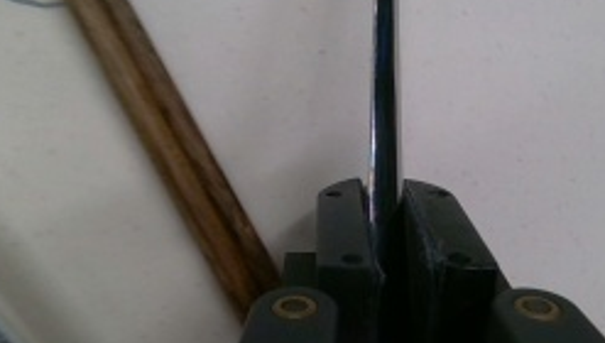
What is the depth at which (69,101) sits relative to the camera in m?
0.102

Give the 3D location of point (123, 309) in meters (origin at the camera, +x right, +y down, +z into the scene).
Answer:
(-0.034, 0.026, 0.101)

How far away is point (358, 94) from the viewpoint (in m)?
0.119

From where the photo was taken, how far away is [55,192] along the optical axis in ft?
0.326

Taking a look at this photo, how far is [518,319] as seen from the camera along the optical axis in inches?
2.61

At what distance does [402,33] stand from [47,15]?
0.073m

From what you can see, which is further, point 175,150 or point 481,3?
point 481,3

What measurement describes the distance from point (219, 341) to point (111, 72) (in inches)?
2.19

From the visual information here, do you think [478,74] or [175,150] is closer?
[175,150]

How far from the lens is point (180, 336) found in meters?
0.103

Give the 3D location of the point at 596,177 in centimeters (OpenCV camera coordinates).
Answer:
(7.9, 0.2, 13.8)

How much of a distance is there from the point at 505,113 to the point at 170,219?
8.4cm

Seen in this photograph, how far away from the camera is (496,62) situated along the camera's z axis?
0.431 ft

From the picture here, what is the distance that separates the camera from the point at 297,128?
0.376ft

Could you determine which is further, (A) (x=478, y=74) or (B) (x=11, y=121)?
(A) (x=478, y=74)

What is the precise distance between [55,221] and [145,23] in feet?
0.136

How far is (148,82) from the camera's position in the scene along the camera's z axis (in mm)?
102

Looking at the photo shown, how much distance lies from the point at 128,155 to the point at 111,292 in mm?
26

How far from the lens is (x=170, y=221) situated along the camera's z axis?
4.13 inches

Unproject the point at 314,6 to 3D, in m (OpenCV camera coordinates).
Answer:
(0.003, -0.035, 0.118)
